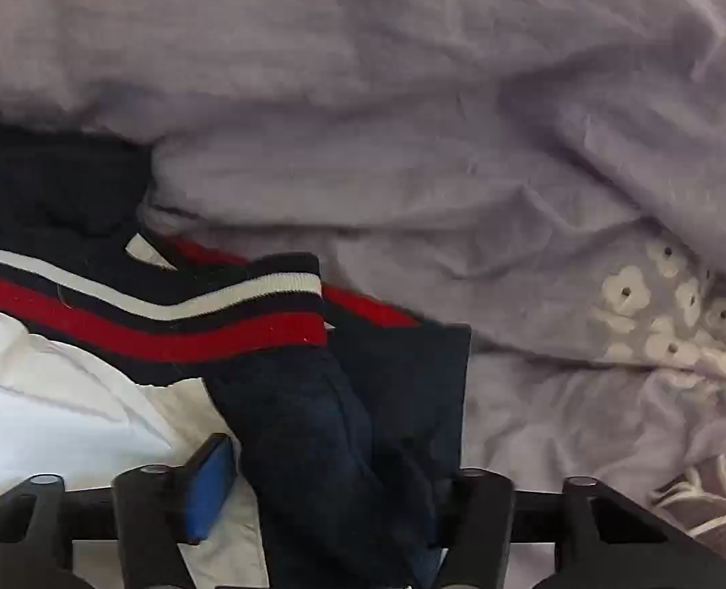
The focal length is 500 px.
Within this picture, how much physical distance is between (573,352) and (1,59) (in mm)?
307

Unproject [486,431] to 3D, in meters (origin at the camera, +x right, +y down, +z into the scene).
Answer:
(0.050, 0.054, 0.192)

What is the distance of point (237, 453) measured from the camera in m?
0.121

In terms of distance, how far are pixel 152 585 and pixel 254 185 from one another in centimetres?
18.9

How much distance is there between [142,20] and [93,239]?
0.099 metres

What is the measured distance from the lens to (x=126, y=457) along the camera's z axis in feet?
0.367

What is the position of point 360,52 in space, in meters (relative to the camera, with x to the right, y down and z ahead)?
(0.001, -0.096, 0.184)

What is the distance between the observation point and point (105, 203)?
0.669ft

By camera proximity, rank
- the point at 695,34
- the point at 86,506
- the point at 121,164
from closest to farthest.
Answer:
the point at 86,506 → the point at 695,34 → the point at 121,164

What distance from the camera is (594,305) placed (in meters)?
0.214

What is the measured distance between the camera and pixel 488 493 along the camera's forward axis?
0.084 metres

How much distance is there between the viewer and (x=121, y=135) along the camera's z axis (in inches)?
8.22

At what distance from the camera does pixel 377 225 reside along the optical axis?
225mm

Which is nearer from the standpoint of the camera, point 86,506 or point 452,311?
point 86,506

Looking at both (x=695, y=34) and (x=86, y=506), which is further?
(x=695, y=34)

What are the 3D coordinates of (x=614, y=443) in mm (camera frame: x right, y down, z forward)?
(105, 59, 184)

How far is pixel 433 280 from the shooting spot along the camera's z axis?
233 millimetres

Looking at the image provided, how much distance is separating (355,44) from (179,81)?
74 millimetres

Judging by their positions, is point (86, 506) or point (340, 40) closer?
point (86, 506)

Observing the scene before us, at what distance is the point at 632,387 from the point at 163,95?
9.24 inches

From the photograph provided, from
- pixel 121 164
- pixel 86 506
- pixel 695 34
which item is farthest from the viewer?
pixel 121 164

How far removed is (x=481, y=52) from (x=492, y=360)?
13.1 cm

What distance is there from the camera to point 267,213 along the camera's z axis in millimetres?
222
